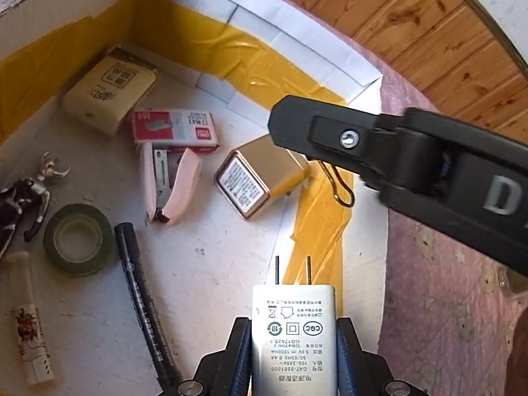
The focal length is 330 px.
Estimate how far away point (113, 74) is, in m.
0.206
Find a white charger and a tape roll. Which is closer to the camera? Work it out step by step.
White charger: at (293, 325), depth ~ 11.0 cm
Tape roll: at (78, 232), depth ~ 18.2 cm
Depths: 11.0 < 18.2
Closer: white charger
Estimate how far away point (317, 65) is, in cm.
23.9
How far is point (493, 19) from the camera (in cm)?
39.2
